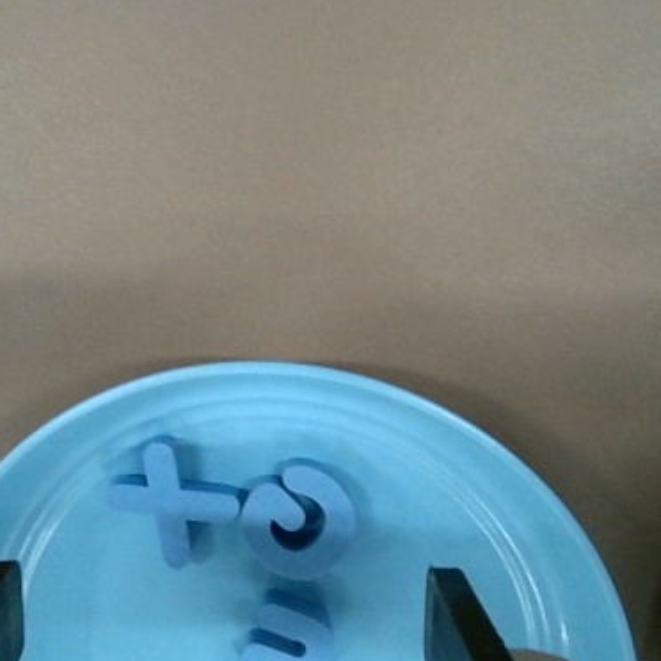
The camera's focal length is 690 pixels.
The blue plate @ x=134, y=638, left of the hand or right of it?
left
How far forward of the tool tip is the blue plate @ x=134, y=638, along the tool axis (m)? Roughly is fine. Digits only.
0.04
